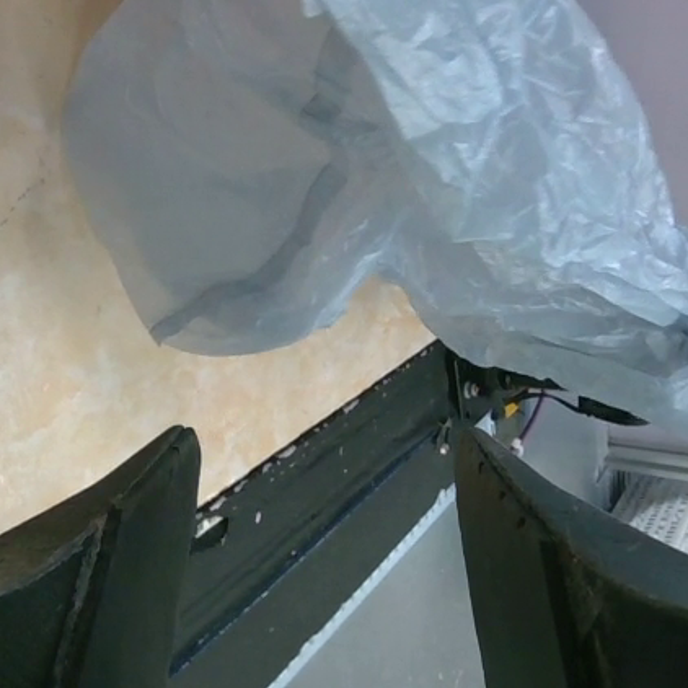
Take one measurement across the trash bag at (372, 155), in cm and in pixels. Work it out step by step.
True size ≈ 21.2 cm
Endpoints: (69, 100), (672, 211)
Size in pixels = √((672 − 69)² + (211 − 100)²) = 613 px
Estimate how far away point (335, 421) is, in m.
0.423
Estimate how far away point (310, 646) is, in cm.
41.2
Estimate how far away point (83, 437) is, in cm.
28.6
